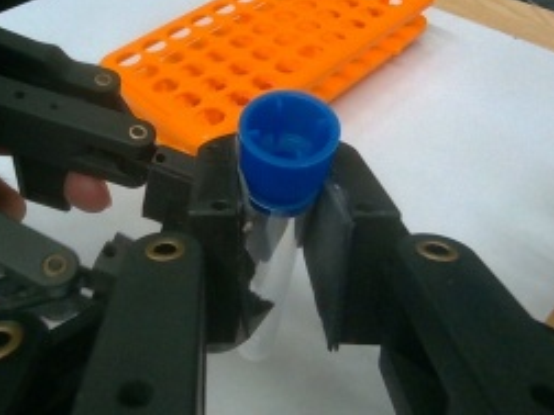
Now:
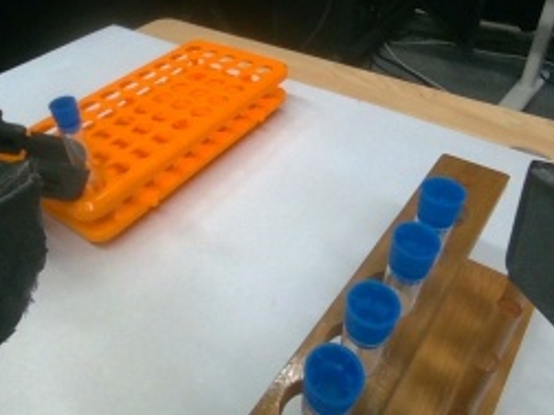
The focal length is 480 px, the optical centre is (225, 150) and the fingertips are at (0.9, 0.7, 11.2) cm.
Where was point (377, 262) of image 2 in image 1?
out of view
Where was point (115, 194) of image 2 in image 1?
[234, 129]
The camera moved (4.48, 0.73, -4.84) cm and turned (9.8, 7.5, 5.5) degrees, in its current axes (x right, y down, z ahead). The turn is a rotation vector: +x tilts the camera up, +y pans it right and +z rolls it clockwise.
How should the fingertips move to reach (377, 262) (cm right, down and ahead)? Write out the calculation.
Same point in image 1: out of view, so can't triangulate
Depth by eye ≈ 20.6 cm
Right of the camera = (x − centre x) × depth / focal length = (377 − 225) × 20.6 / 480 = 6.5 cm
Down from the camera = (y − centre y) × depth / focal length = (262 − 150) × 20.6 / 480 = 4.8 cm
From the fingertips = (right, down, depth) − fingertips = (6.5, 4.8, 20.6) − (0.9, 0.7, 11.2) = (5.6, 4.1, 9.4) cm
If I closed now, would that point be between the fingertips? no
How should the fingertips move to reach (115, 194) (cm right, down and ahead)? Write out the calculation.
Same point in image 1: (234, 129)
Lens distortion: small
Corrected for the turn = (234, 129) rotated by (-9.8, -7.5, -5.5) degrees = (173, 214)
Disparity in x = 173 − 115 = 58 px
Pixels from centre = 173 − 225 = -52 px
Depth = (focal length × move right − pixels from centre × move ahead) / disparity = (480 × 4.48 − (-52) × (-4.84)) / 58 = (2150.4 − 251.68) / 58 = 1898.72 / 58 = 32.7 cm
Right of the camera = (x − centre x) × depth / focal length = (115 − 225) × 32.7 / 480 = -7.5 cm
Down from the camera = (y − centre y) × depth / focal length = (194 − 150) × 32.7 / 480 = 3.0 cm
From the fingertips = (right, down, depth) − fingertips = (-7.5, 3.0, 32.7) − (0.9, 0.7, 11.2) = (-8.4, 2.3, 21.5) cm
If I closed now, would that point be between the fingertips? no
